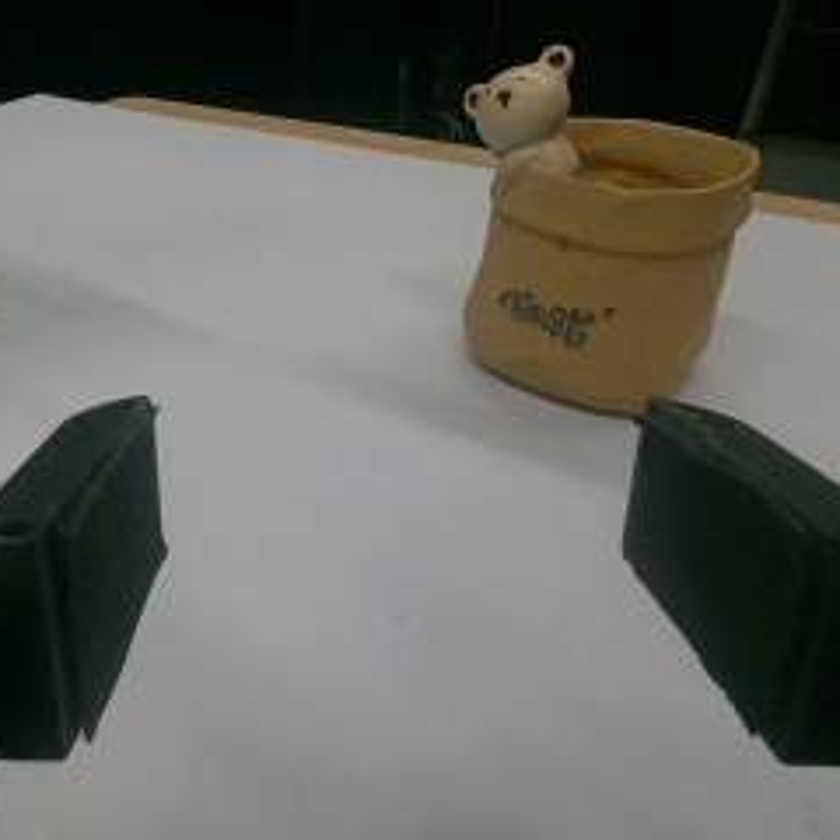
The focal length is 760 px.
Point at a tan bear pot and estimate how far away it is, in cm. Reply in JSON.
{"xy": [589, 309], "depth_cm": 23.2}
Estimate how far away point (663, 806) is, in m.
0.150
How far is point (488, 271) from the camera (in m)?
0.256
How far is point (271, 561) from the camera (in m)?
0.208
